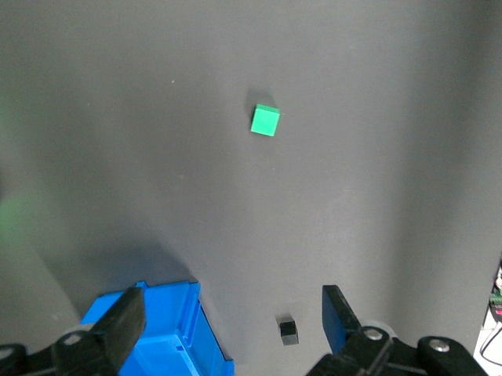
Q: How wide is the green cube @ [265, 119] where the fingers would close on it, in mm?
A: About 39 mm.
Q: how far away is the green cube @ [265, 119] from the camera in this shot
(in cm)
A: About 46.8 cm.
